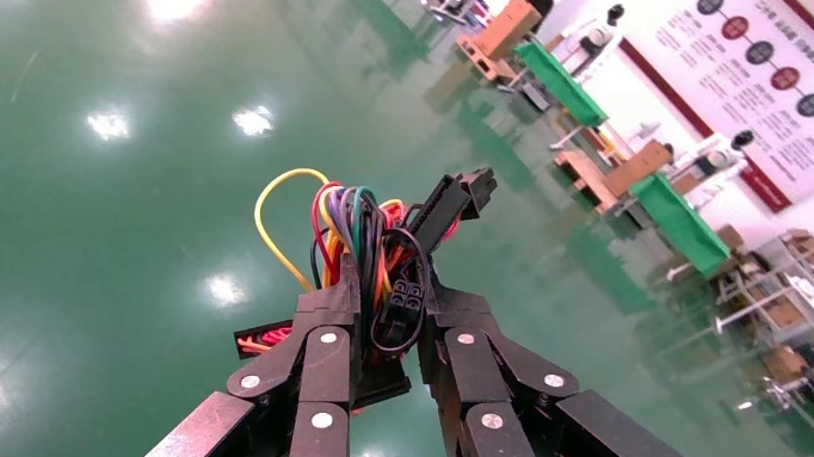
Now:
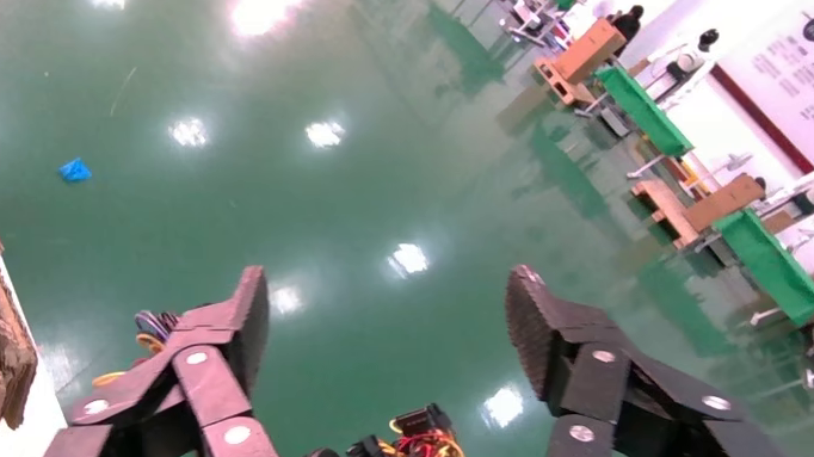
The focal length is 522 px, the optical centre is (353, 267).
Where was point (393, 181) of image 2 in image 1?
[323, 162]
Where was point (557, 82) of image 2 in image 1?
[480, 59]
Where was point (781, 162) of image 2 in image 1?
[685, 128]
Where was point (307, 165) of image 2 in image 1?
[236, 151]
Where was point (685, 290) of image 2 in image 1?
[609, 253]
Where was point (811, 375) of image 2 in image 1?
[719, 322]
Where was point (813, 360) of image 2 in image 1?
[721, 309]
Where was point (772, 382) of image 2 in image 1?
[688, 332]
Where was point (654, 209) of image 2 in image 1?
[576, 178]
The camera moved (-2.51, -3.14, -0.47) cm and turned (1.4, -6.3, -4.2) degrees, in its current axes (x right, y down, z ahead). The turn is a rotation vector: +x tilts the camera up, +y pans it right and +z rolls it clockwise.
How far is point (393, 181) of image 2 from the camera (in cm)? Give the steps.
In image 1: (323, 162)
Lens distortion: small
With the camera's turn undone = (323, 162) rotated by (-1.4, 6.3, 4.2) degrees = (388, 175)
Disparity in y = 175 - 181 = -6 px, too small to triangulate
Estimated depth ~ 256.2 cm
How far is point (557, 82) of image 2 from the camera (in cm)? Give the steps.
In image 1: (480, 59)
Lens distortion: small
With the camera's turn undone = (480, 59) rotated by (-1.4, 6.3, 4.2) degrees = (556, 79)
Disparity in y = 79 - 82 = -3 px, too small to triangulate
Estimated depth ~ 535.1 cm
